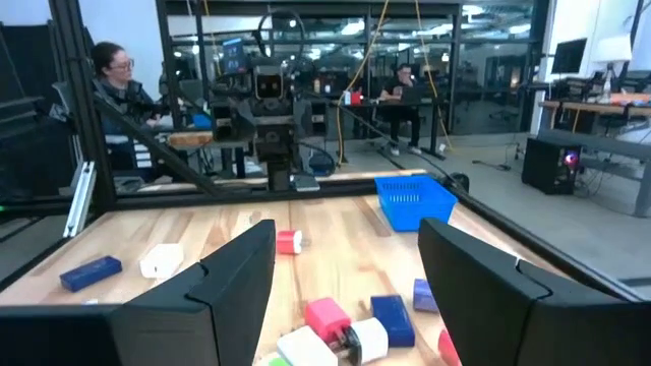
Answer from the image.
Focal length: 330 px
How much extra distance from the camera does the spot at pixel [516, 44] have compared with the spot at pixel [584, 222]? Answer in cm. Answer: 247 centimetres
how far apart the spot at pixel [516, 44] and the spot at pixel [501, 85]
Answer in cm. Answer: 64 centimetres
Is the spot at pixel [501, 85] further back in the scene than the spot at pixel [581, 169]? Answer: yes
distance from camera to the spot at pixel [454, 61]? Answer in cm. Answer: 477 centimetres
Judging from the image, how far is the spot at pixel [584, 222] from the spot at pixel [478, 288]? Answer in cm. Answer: 310 centimetres
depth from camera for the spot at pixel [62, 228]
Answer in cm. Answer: 65 centimetres
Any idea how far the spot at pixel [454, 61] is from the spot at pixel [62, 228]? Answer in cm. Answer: 511 centimetres
